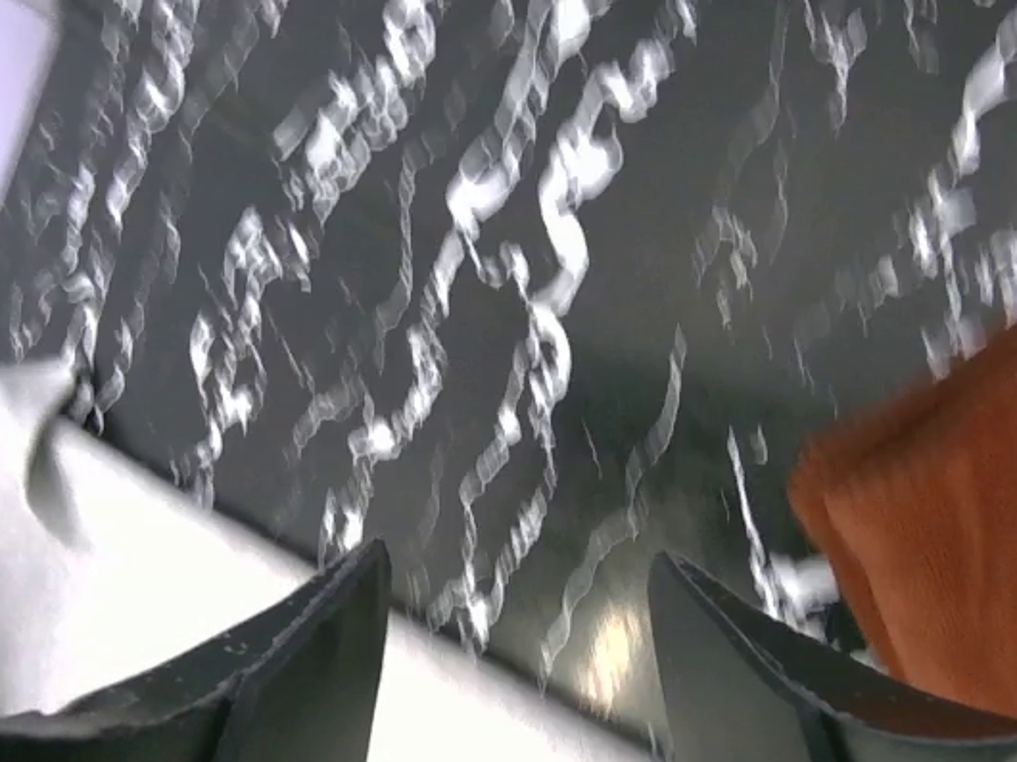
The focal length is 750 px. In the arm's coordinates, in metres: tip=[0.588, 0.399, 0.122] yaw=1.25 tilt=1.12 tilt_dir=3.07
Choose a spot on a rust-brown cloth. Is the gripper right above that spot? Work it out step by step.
Rust-brown cloth: pixel (962, 507)
Where the gripper would land: (657, 583)
Offset right in the picture ≈ 0.084 m
Offset up in the picture ≈ 0.015 m
Picture right, in the arm's axes = (cos(yaw), sin(yaw)) = (cos(1.25), sin(1.25)) = (0.315, 0.949)
Picture up, in the arm's axes = (-sin(yaw), cos(yaw)) = (-0.949, 0.315)
Move = offset right × picture right + offset up × picture up = 0.084 × (0.315, 0.949) + 0.015 × (-0.949, 0.315) = (0.012, 0.084) m
Target = tip + move = (0.588, 0.399) + (0.012, 0.084) = (0.600, 0.483) m
Length of the move = √(0.012² + 0.084²) = 0.085 m
Lined up (within 0.02 m)? 0.085 ≥ 0.02, so no
